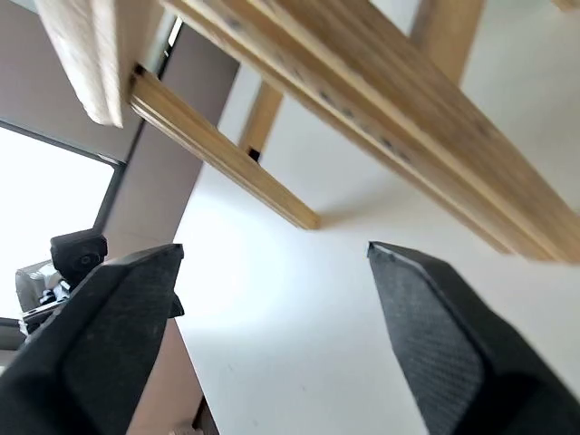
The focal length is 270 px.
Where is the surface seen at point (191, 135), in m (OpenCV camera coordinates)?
(-0.066, -0.069, 0.193)

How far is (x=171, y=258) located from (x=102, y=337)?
0.038m

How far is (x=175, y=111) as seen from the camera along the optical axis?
181 millimetres

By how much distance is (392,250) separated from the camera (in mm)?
84

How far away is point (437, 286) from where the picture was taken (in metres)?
0.063

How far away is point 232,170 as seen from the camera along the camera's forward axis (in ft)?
0.726

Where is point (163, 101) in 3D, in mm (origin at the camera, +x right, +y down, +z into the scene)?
(-77, -83, 174)

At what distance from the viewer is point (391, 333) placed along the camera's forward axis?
8.5 cm

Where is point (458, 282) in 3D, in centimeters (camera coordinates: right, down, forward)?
(4.0, 1.1, 6.4)

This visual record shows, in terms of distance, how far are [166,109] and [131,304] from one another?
151 mm

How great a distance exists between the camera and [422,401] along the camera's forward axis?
2.67 inches

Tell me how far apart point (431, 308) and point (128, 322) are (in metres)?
0.072

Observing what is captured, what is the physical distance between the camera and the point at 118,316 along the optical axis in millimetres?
63

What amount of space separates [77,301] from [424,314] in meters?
0.079

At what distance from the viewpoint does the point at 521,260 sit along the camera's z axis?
13.6 centimetres

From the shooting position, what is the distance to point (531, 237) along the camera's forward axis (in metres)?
0.115
